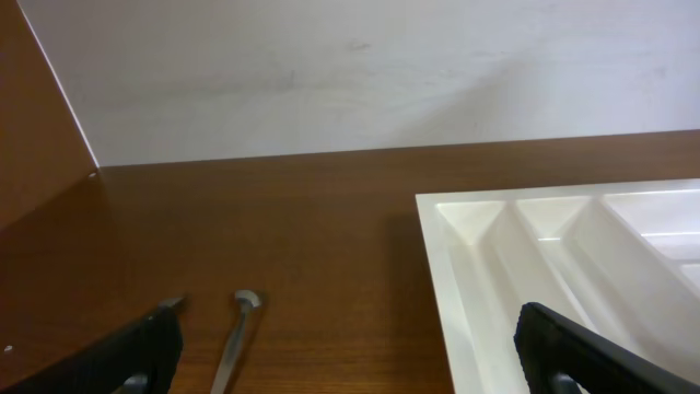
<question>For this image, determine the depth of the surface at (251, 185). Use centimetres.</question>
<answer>Looks like 54.1 cm.</answer>
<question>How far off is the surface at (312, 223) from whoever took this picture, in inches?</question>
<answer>Roughly 17.3 in.</answer>
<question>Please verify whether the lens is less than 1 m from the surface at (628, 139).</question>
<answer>yes</answer>
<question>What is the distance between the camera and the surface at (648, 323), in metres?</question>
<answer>The depth is 0.273 m.</answer>
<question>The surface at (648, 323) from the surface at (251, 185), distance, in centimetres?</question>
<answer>48.2 cm or so.</answer>
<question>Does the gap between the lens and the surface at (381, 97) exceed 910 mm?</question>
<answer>no</answer>
